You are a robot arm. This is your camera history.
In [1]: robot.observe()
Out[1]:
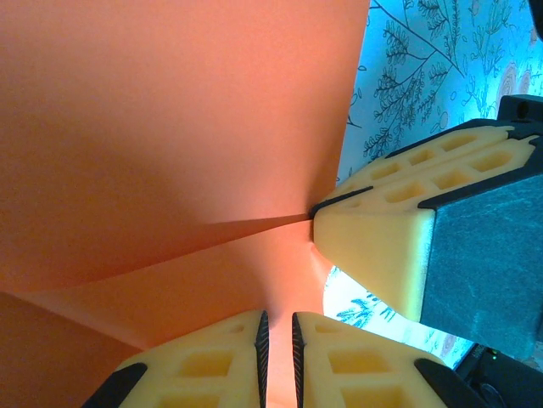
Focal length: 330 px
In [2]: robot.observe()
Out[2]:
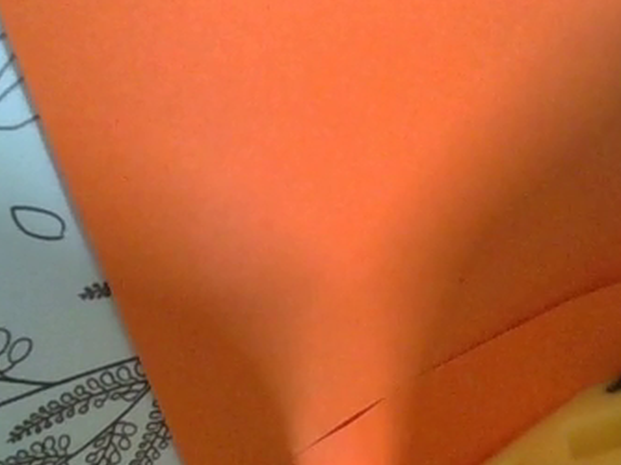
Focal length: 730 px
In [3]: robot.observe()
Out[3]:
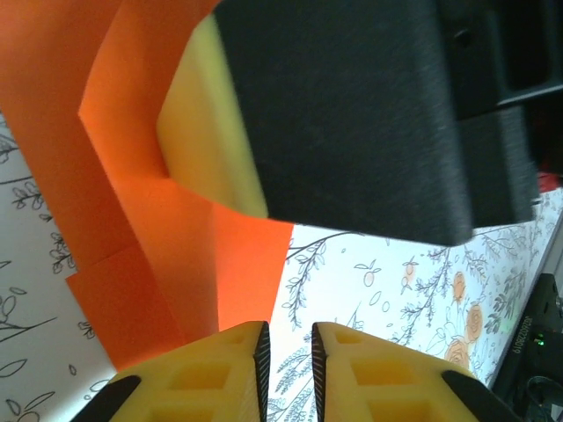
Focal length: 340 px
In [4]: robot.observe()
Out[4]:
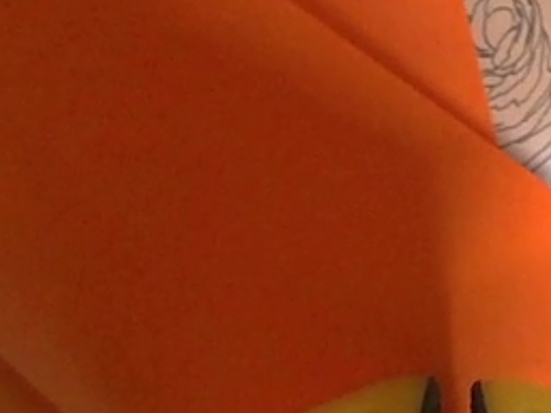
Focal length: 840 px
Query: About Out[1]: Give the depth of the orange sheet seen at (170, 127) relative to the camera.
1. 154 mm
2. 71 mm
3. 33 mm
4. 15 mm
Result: 2
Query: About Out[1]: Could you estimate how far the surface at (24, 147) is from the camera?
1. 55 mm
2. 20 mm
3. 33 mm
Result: 1
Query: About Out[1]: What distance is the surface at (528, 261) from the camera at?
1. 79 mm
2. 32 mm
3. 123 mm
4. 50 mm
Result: 1
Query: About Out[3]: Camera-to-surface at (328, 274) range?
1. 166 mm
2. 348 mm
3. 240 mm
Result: 1
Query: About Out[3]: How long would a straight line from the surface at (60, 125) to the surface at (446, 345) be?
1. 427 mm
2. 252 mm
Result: 2
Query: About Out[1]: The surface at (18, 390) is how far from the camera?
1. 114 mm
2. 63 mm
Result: 2
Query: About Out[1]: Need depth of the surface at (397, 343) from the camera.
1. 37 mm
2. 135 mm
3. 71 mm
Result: 3
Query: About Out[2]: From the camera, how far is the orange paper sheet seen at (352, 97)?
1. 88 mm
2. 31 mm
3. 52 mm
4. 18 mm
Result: 1
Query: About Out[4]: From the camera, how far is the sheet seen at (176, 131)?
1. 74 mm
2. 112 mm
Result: 1
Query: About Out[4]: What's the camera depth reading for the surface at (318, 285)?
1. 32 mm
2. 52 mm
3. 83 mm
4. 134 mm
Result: 3
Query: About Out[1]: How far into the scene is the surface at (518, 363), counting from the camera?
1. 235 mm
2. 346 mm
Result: 2
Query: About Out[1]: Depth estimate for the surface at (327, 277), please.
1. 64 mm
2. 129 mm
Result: 2
